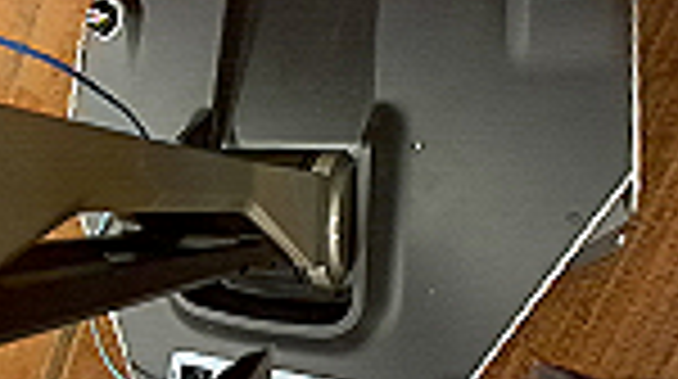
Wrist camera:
Q1. How much extra depth does the surface at (522, 6) have over the surface at (2, 137) (cm)? No need to be exact.
A1. Along the depth axis, the surface at (522, 6) lies beyond the surface at (2, 137) by 24 cm.

Q2. Is the camera closer to the surface at (205, 11) than to the surface at (381, 124)? Return a boolean.
A2. False

Q3. What distance separates the surface at (612, 124) from the surface at (205, 11) (cm)? No need to be exact.
A3. A straight line from the surface at (612, 124) to the surface at (205, 11) would be 44 cm long.

